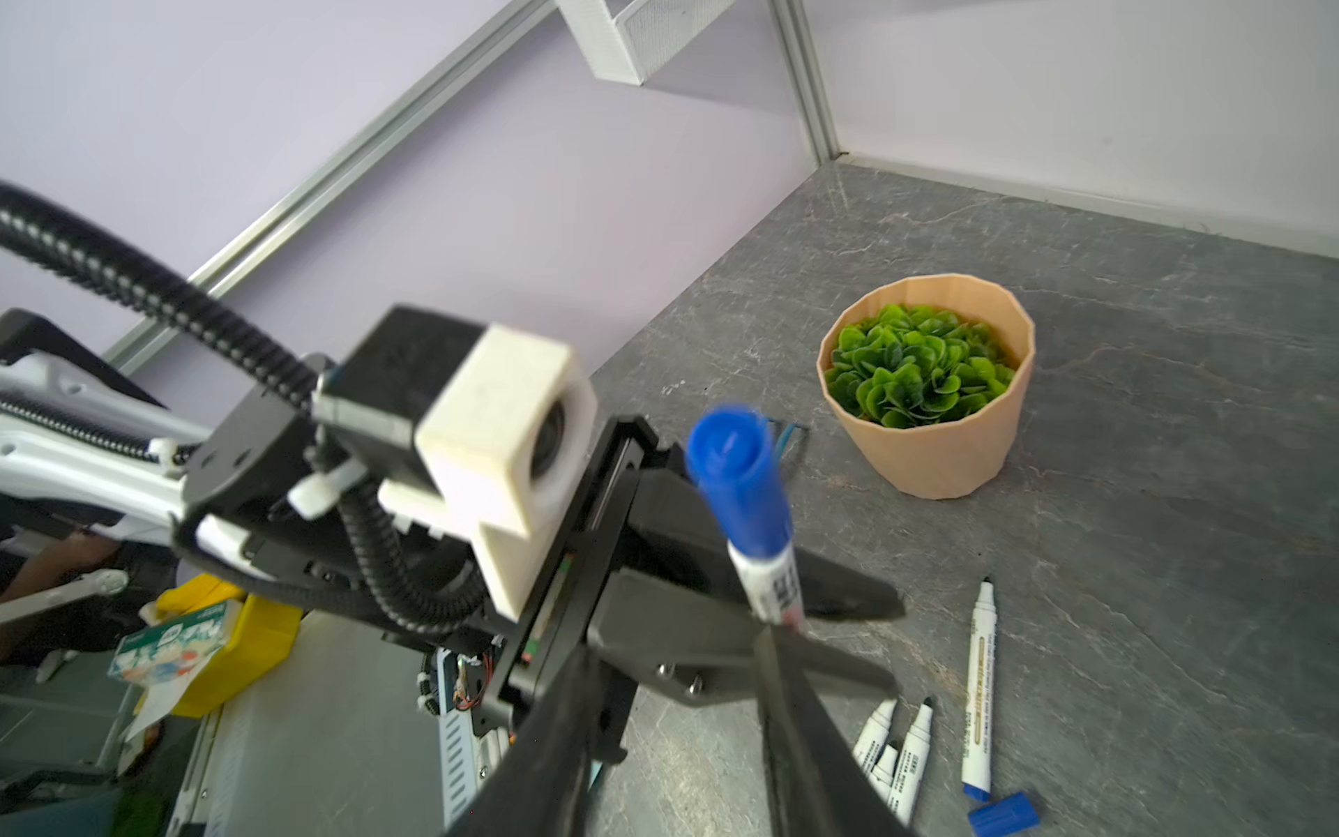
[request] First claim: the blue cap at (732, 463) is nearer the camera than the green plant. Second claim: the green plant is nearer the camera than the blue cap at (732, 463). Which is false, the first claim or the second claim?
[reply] the second claim
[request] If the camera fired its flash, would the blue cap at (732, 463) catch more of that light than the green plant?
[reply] yes
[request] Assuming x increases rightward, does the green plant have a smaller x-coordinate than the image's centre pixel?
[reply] no
